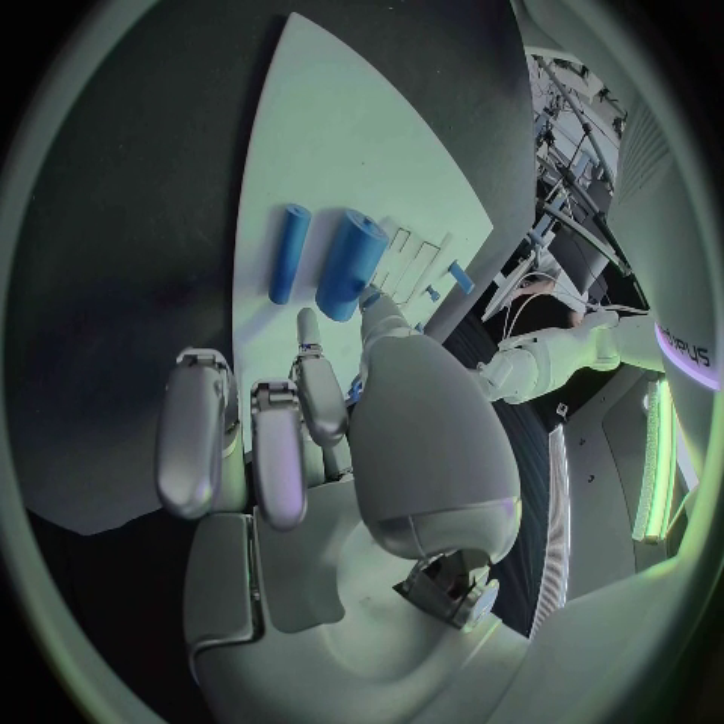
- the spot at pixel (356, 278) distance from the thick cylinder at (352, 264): 8 mm
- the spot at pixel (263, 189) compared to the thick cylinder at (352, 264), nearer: the spot at pixel (263, 189)
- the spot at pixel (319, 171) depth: 90 mm
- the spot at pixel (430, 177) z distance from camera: 136 mm
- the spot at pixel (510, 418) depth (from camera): 1686 mm
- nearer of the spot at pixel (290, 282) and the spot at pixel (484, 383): the spot at pixel (290, 282)
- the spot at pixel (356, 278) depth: 126 mm
